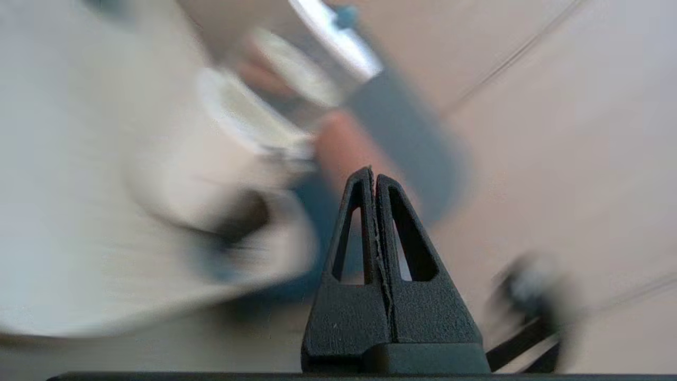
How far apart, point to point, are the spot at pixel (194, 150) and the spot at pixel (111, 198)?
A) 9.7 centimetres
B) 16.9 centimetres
B) 16.9 centimetres
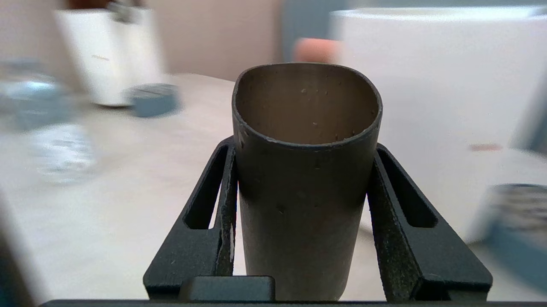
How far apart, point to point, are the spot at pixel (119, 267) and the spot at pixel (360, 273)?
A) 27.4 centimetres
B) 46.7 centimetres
A) 27.4 centimetres
